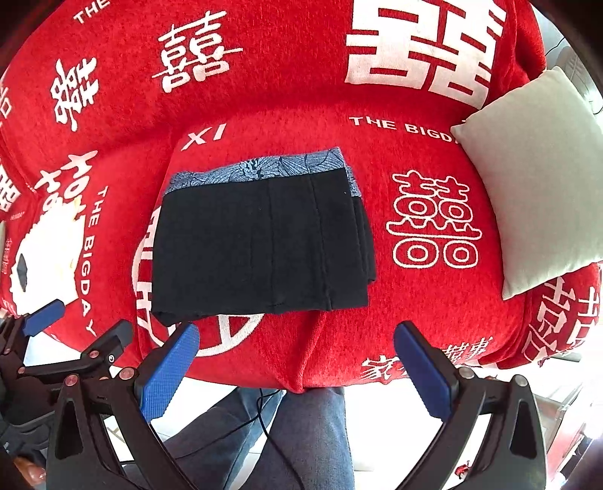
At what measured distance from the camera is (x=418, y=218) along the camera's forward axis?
0.31 metres

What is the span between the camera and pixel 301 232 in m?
0.26

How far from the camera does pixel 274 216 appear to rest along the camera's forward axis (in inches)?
10.30

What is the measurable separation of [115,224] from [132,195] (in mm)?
69

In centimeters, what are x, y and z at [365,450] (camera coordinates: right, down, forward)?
(29.4, 81.6, 69.0)

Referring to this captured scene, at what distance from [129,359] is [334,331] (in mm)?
356

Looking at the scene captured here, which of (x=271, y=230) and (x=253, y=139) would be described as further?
(x=253, y=139)

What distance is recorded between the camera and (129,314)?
317 millimetres

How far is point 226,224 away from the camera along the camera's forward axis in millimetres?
262

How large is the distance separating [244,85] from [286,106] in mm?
94

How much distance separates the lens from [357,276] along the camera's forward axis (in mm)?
236

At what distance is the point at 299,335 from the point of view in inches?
11.69

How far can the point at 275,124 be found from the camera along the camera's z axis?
0.37 metres

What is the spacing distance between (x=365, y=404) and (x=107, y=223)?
3.197ft

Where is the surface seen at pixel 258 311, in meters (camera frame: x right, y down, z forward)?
(-0.039, 0.059, 0.244)

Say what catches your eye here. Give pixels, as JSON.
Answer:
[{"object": "pale grey cushion", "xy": [539, 181]}, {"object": "thin black cable", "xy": [259, 416]}]
